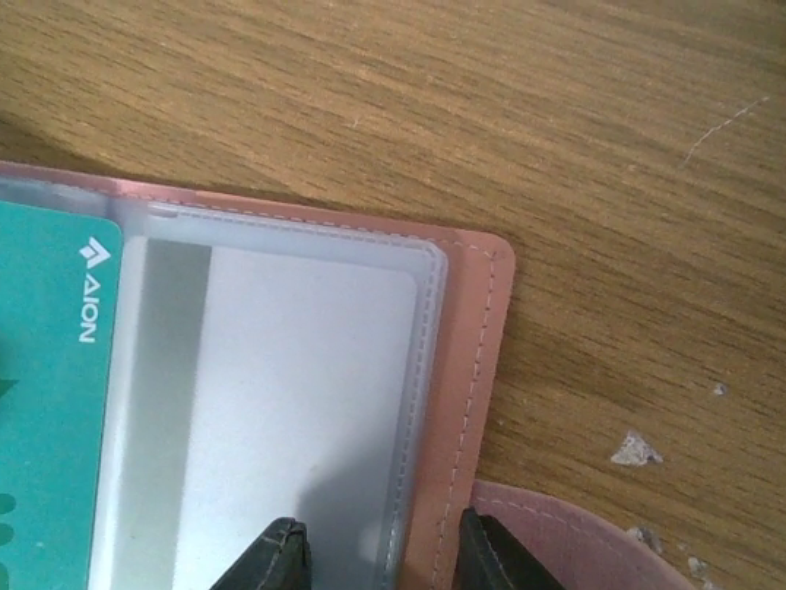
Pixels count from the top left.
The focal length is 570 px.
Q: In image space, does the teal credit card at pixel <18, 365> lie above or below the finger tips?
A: above
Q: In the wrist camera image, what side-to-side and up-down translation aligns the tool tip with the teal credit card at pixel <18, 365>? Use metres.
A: left: 0.062, up: 0.028
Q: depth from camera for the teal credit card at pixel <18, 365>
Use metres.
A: 0.096
